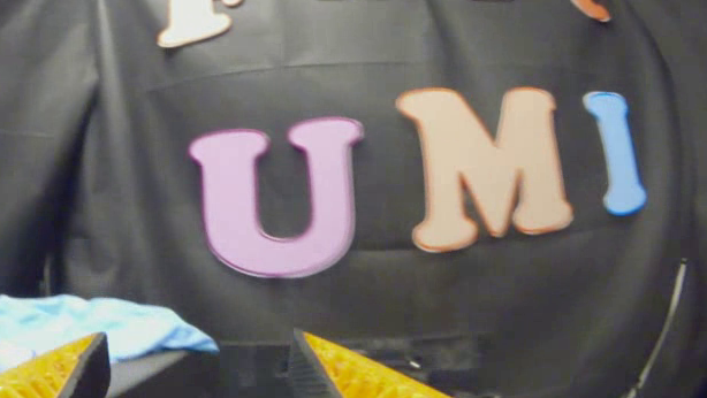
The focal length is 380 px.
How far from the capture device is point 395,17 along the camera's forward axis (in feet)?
2.307

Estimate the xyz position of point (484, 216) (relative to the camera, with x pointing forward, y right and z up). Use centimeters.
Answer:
(64.6, 23.7, -3.6)

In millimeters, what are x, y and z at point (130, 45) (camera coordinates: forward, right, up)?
(669, -466, 405)

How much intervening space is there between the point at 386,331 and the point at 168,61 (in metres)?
0.732

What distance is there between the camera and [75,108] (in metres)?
0.580

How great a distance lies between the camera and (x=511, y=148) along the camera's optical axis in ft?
2.179

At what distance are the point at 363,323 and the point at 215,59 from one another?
0.632 metres

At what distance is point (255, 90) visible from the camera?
659 millimetres

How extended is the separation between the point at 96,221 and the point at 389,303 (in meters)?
0.570

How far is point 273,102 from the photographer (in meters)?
0.656

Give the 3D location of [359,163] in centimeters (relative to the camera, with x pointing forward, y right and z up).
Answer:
(64.5, 1.3, 6.7)

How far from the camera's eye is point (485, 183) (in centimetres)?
65.2

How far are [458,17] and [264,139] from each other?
52.4cm

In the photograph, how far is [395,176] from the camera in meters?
0.645

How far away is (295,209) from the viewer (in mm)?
634

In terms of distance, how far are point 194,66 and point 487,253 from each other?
0.689 metres

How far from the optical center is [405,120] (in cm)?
66.0

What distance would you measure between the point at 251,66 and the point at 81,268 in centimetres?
56.4
